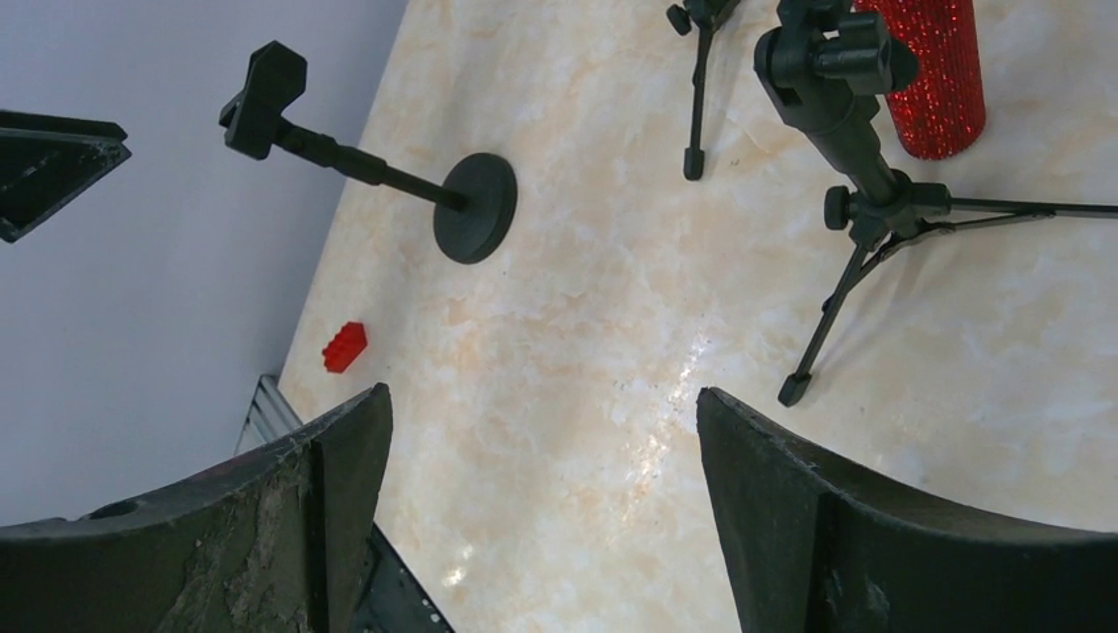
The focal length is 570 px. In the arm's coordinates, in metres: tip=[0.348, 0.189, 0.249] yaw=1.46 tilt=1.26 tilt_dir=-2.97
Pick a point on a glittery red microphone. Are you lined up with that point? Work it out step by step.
Glittery red microphone: at (938, 108)
Spot straight below the gripper: (821, 444)
Error right in the image ≈ 0.088 m
Error up in the image ≈ 0.149 m
Image right, in the arm's axes = (cos(yaw), sin(yaw)) = (cos(1.46), sin(1.46)) = (0.111, 0.994)
Image up, in the arm's axes = (-sin(yaw), cos(yaw)) = (-0.994, 0.111)
Move = error right * image right + error up * image up = 0.088 * (0.111, 0.994) + 0.149 * (-0.994, 0.111) = (-0.138, 0.104) m
Goal = tip + move = (0.348, 0.189) + (-0.138, 0.104) = (0.210, 0.293) m
Distance to move = sqrt((-0.138)^2 + 0.104^2) = 0.173 m
Lined up (within 0.02 m)? 0.173 >= 0.02, so no
